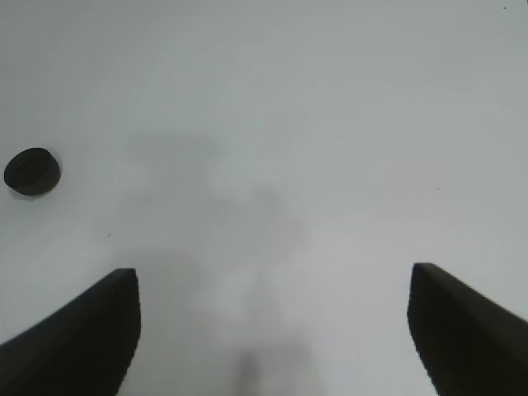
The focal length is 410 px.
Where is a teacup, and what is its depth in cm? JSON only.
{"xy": [30, 172], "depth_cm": 38.8}
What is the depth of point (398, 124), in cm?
41.9
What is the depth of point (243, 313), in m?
0.333
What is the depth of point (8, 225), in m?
0.384
